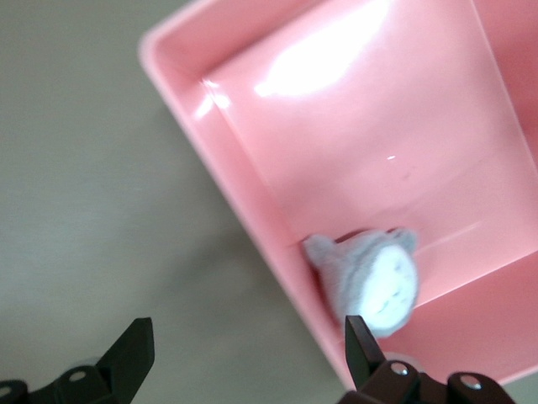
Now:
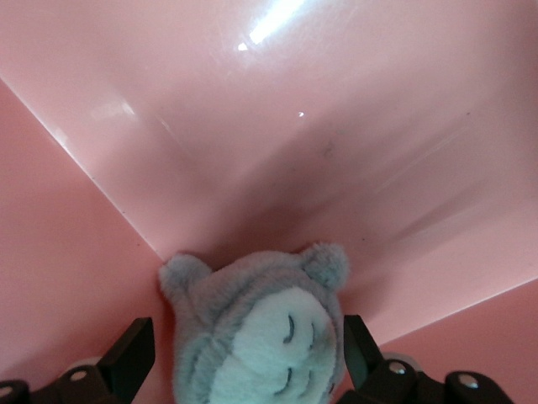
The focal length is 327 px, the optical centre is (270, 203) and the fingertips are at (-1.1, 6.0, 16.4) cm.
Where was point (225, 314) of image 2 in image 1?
[364, 255]
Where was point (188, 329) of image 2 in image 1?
[341, 265]
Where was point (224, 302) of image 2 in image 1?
[361, 251]
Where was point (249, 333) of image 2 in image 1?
[380, 263]
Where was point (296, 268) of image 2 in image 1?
[392, 238]
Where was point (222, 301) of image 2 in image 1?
[360, 250]
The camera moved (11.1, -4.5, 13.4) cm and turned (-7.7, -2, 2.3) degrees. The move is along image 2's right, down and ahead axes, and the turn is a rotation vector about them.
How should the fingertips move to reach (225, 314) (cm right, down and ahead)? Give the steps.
Match in image 1: (364, 255)
Lens distortion: small
Corrected for the turn = (364, 255) rotated by (7.7, 2, -2.3) degrees = (376, 207)
Disparity in x = 376 - 225 = 151 px
Pixels from centre = 376 - 270 = 106 px
Depth = (focal length * move right - pixels from centre * move ahead) / disparity = (327 * 11.1 - 106 * 13.4) / 151 = (3629.7 - 1420.4) / 151 = 2209.3 / 151 = 14.6 cm
Right of the camera = (x - centre x) * depth / focal length = (225 - 270) * 14.6 / 327 = -2.0 cm
Down from the camera = (y - centre y) * depth / focal length = (314 - 203) * 14.6 / 327 = 5.0 cm
Offset = (right, down, depth) - fingertips = (-2.0, 5.0, 14.6) - (-1.1, 6.0, 16.4) = (-0.9, -1.0, -1.8) cm
Between the fingers? maybe
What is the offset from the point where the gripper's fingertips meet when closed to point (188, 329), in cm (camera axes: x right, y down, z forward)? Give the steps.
Match in image 1: (341, 265)
Lens distortion: small
Corrected for the turn = (341, 265) rotated by (7.7, 2, -2.3) degrees = (353, 218)
Disparity in x = 353 - 188 = 165 px
Pixels from centre = 353 - 270 = 83 px
Depth = (focal length * move right - pixels from centre * move ahead) / disparity = (327 * 11.1 - 83 * 13.4) / 165 = (3629.7 - 1112.2) / 165 = 2517.5 / 165 = 15.3 cm
Right of the camera = (x - centre x) * depth / focal length = (188 - 270) * 15.3 / 327 = -3.8 cm
Down from the camera = (y - centre y) * depth / focal length = (329 - 203) * 15.3 / 327 = 5.9 cm
Offset = (right, down, depth) - fingertips = (-3.8, 5.9, 15.3) - (-1.1, 6.0, 16.4) = (-2.7, -0.1, -1.1) cm
Between the fingers? maybe
